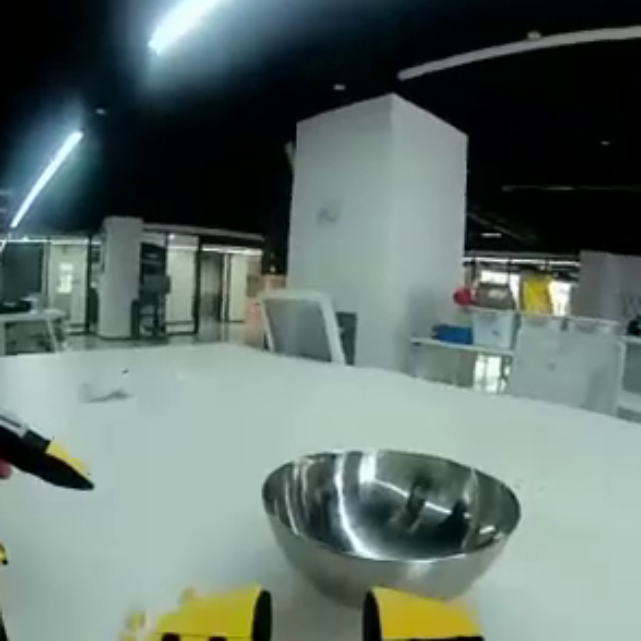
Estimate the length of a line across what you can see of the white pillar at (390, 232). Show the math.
Physical size ~ 147.9 cm
Opposite edges: (289, 225), (463, 238)
Size in the image = sqrt((463 - 289)**2 + (238 - 225)**2) = 174 px
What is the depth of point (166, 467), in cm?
59.1
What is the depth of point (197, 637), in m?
0.072
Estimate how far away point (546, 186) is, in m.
4.948
